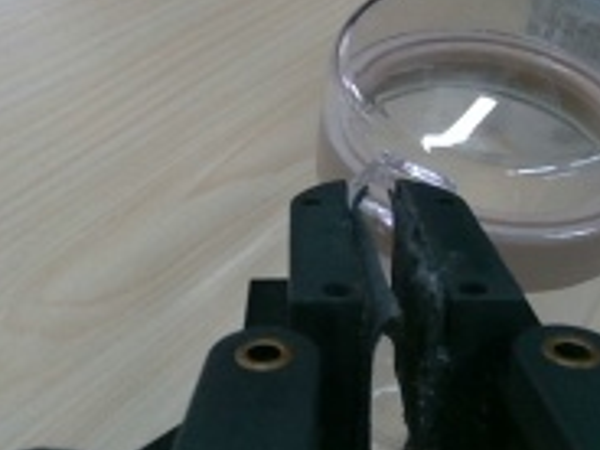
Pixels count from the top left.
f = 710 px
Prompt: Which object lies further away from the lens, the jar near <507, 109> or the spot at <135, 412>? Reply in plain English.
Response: The spot at <135, 412>, I'd say.

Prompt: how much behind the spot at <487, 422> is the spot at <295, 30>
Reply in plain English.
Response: My estimate is 285 mm.

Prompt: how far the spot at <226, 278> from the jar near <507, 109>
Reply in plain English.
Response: approx 115 mm

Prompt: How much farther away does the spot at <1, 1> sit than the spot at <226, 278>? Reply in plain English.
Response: Something like 129 mm.

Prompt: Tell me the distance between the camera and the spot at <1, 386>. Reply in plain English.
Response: Depth: 214 mm.

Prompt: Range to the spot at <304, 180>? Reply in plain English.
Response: That's 283 mm.

